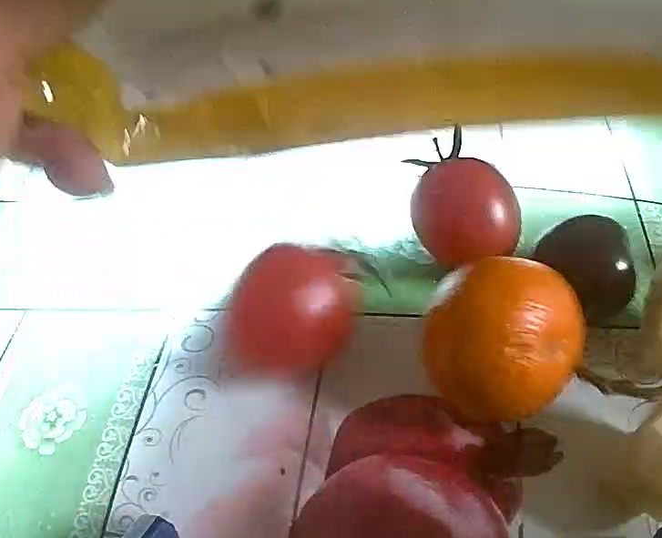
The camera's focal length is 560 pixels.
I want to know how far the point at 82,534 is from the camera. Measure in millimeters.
114 mm.
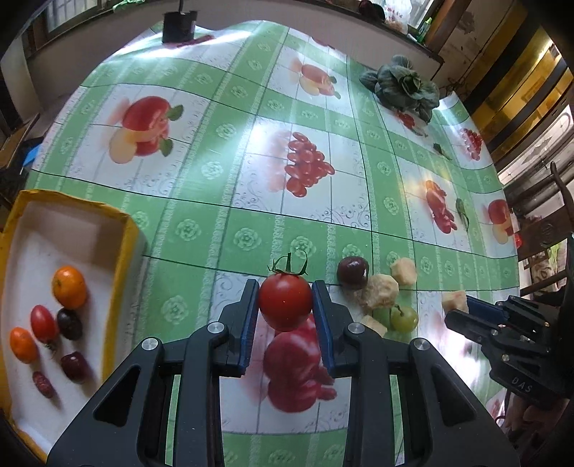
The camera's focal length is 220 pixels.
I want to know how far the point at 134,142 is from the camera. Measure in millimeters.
180 mm.
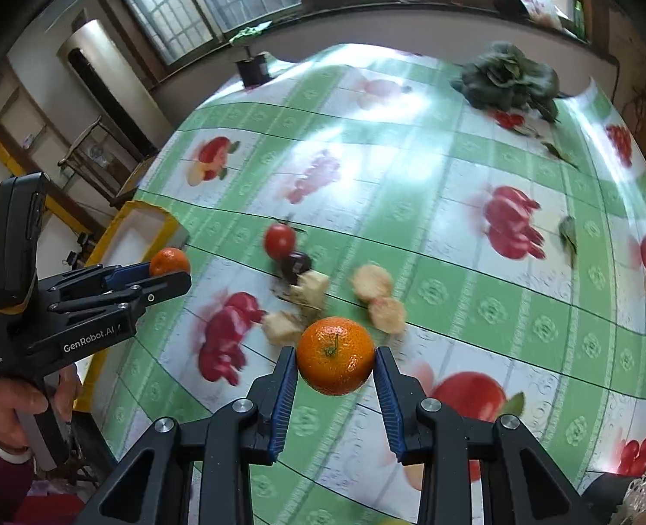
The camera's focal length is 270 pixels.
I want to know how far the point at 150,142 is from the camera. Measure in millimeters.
1488 mm.
